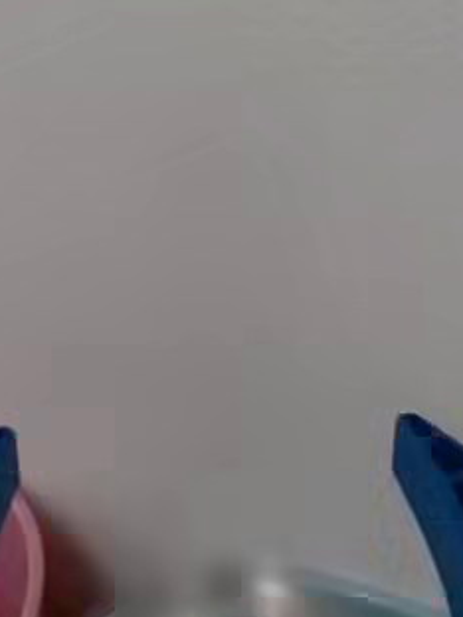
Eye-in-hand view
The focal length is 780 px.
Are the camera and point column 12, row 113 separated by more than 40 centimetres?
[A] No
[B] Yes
[A]
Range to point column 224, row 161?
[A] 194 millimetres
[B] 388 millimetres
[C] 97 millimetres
[A]
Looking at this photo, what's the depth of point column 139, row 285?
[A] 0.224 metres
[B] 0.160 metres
[A]
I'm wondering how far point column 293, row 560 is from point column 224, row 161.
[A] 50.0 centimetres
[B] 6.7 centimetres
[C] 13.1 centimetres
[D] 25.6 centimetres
[C]
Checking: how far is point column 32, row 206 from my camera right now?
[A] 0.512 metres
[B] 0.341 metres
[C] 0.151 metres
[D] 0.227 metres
[D]
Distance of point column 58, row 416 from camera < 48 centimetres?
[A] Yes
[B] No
[A]
